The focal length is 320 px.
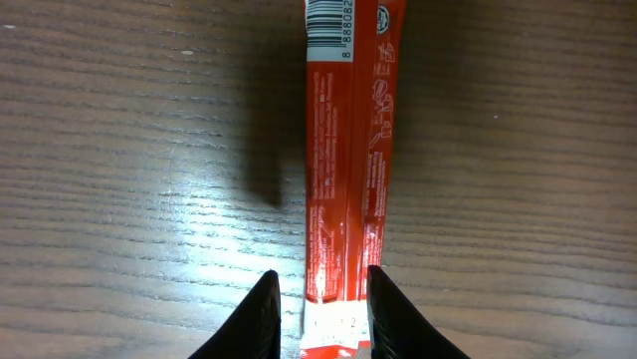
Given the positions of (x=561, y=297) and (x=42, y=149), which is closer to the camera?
(x=42, y=149)

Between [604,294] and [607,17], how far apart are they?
0.377ft

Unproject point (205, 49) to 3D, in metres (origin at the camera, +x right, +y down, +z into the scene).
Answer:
(-0.034, -0.040, 0.100)

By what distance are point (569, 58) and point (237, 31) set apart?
0.370ft

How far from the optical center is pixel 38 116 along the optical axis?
0.10 m

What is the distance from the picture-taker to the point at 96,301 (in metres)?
0.12

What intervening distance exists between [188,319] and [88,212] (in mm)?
55

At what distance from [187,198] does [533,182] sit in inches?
5.11

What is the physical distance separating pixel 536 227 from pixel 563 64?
62 mm

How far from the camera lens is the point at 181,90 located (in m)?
0.10

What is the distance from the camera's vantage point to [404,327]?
0.06 m

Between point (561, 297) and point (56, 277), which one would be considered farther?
point (561, 297)

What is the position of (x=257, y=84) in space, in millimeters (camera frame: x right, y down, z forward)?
(-19, -30, 105)

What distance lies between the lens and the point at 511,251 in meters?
0.13

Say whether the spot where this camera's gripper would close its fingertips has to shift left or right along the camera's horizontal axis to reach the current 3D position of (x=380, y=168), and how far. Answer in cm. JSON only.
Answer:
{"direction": "right", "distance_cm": 2.1}

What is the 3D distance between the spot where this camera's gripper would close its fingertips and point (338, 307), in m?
0.03

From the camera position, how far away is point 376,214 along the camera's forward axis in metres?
0.11

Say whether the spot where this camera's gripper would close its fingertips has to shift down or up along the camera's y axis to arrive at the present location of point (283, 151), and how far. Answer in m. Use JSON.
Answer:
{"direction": "up", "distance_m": 0.044}

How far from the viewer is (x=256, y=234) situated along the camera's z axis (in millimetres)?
120

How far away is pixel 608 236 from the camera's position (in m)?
0.13

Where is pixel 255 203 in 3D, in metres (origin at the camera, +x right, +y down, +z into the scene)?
(-0.022, 0.009, 0.117)

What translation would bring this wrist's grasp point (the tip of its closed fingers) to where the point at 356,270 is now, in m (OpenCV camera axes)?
(0.015, -0.003, 0.018)

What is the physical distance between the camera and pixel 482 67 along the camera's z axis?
10.9 cm

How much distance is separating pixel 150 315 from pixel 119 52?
97 millimetres
